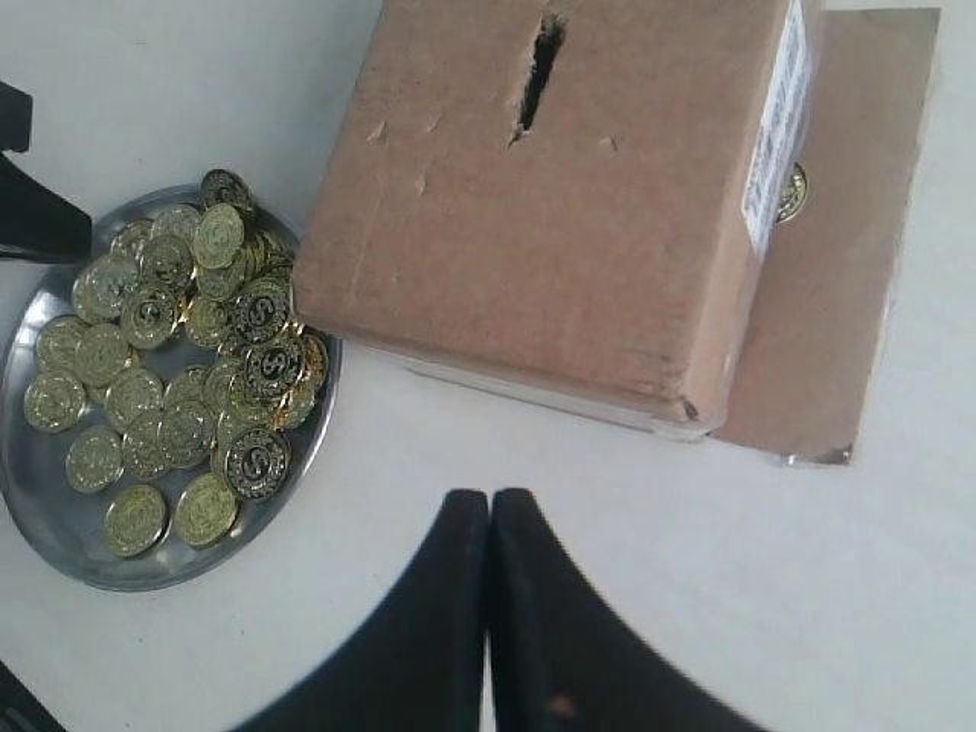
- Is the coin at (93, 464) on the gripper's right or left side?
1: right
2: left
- 2
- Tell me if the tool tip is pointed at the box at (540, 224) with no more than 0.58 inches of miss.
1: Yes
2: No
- 2
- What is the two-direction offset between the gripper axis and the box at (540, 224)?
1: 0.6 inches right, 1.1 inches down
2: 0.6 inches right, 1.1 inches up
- 2
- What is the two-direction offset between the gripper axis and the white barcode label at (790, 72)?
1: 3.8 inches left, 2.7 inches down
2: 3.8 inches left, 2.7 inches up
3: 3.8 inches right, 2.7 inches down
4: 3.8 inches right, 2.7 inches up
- 4
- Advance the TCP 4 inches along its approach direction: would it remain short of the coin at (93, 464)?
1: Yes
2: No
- 1
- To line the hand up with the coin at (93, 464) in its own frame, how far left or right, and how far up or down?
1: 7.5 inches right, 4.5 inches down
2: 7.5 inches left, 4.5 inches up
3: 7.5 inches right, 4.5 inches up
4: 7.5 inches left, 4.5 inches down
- 4
